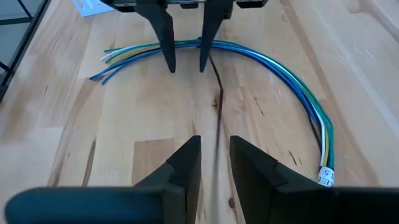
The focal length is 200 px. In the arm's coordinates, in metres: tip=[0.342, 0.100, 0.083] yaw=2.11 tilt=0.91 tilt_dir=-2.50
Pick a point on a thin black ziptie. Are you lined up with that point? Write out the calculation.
Thin black ziptie: at (220, 102)
Going straight down, the gripper lands at: (222, 182)
Gap right in the picture ≈ 0.003 m
Gap up in the picture ≈ 0.090 m
Picture right, in the arm's axes = (cos(yaw), sin(yaw)) = (cos(2.11), sin(2.11)) = (-0.513, 0.858)
Picture up, in the arm's axes = (-sin(yaw), cos(yaw)) = (-0.858, -0.513)
Move = gap right · picture right + gap up · picture up = 0.003 · (-0.513, 0.858) + 0.090 · (-0.858, -0.513) = (-0.079, -0.044) m
Goal = tip + move = (0.342, 0.100) + (-0.079, -0.044) = (0.263, 0.056) m
Length of the move = √((-0.079)² + (-0.044)²) = 0.090 m
Lined up (within 0.02 m)? 0.090 ≥ 0.02, so no
